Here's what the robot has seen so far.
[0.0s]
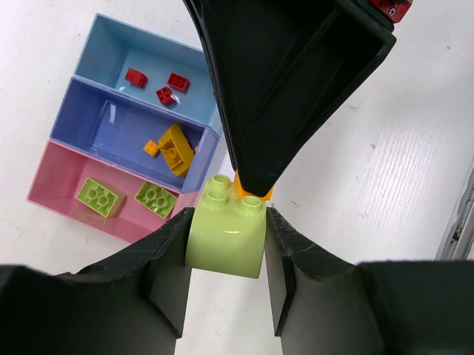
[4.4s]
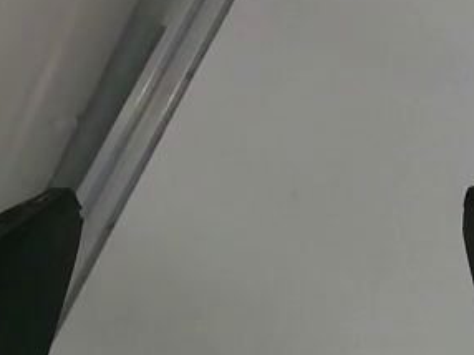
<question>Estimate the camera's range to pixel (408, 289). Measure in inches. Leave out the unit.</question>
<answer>15.3</answer>
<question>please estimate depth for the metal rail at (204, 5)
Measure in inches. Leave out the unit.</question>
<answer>18.4</answer>
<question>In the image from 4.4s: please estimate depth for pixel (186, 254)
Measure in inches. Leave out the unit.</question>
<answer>17.0</answer>
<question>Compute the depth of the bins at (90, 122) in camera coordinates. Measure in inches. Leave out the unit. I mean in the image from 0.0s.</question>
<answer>14.4</answer>
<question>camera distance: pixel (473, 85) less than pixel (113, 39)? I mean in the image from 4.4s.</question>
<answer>yes</answer>
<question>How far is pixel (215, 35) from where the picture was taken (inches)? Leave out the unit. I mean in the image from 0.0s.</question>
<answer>3.7</answer>
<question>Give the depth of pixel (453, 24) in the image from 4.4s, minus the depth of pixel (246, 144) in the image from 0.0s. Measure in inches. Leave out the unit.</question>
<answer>11.6</answer>
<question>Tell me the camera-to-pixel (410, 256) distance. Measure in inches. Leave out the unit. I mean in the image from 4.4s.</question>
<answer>15.5</answer>
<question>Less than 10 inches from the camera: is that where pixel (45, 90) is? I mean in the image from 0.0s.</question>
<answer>no</answer>
